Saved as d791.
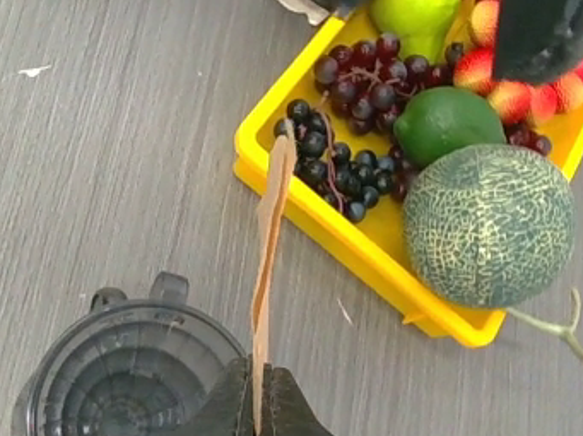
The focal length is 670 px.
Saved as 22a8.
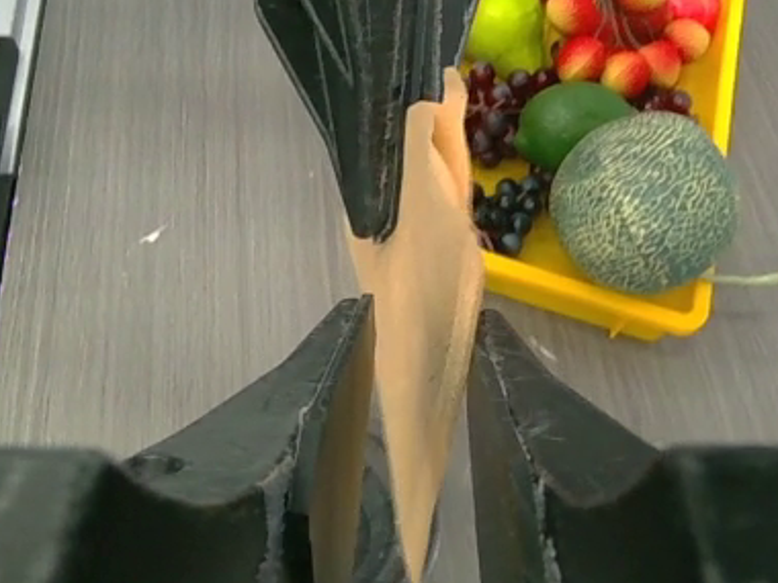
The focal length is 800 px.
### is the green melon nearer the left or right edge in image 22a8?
right

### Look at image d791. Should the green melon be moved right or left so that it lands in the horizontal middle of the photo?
left

